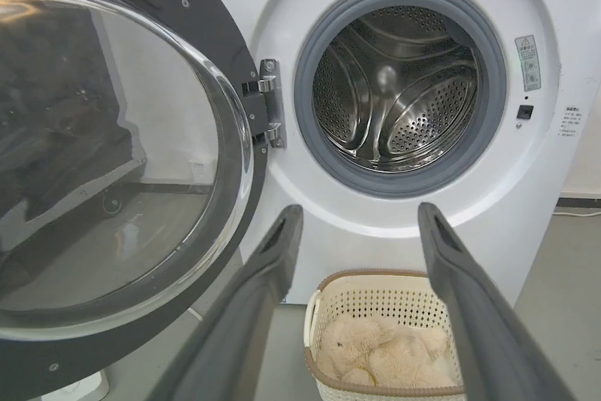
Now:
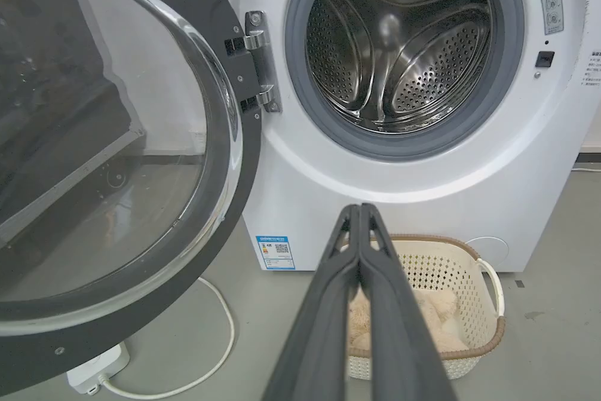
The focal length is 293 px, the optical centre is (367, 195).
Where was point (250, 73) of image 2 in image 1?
[261, 112]
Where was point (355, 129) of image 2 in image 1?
[352, 166]
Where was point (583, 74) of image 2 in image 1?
[560, 126]
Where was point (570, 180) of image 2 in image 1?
[553, 223]
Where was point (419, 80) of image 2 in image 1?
[412, 125]
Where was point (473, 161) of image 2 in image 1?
[462, 200]
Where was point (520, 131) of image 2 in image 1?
[505, 174]
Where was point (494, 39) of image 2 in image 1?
[481, 93]
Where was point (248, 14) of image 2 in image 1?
[263, 61]
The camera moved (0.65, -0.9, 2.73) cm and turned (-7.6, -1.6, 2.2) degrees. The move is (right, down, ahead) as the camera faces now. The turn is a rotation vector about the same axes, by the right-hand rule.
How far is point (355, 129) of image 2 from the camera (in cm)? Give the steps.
Match in image 1: (352, 166)
Lens distortion: small
Without the rotation = (352, 166) rotated by (7.6, 1.6, -2.2) degrees = (358, 127)
Disparity in x = 358 - 355 = 3 px, too small to triangulate
Estimated depth ≈ 50.6 cm
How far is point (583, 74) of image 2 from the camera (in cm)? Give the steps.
Match in image 1: (560, 126)
Lens distortion: too large to triangulate
Estimated depth ≈ 40.5 cm
